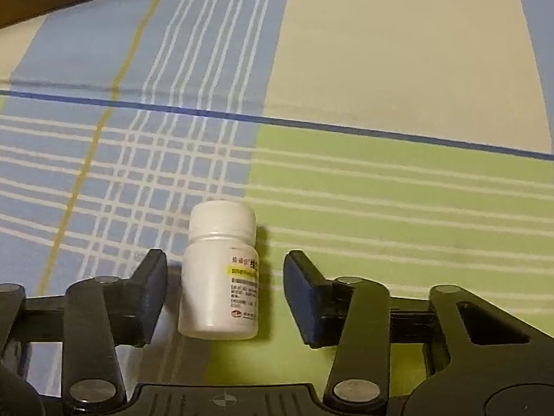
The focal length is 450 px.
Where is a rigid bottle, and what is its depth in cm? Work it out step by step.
Location: (220, 282)
Opposite edges: (217, 340), (221, 200)
Apparent size = sqrt((221 - 217)^2 + (340 - 200)^2) = 140 px
True size: about 4.4 cm
Depth = focal length * true size / apparent size = 450 * 4.4 / 140 = 14.1 cm
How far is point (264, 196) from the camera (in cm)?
19.0
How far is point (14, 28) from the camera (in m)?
0.264
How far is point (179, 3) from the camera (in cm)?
25.3
